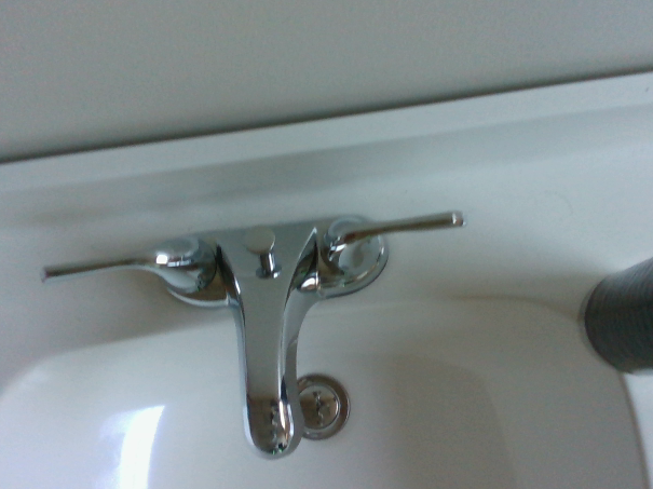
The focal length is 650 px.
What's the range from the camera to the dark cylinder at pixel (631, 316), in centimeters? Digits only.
31.0
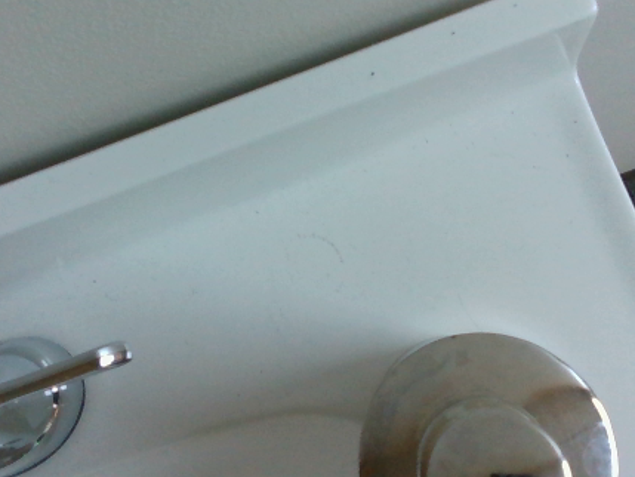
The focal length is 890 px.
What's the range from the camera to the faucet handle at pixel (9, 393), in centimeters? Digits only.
29.9
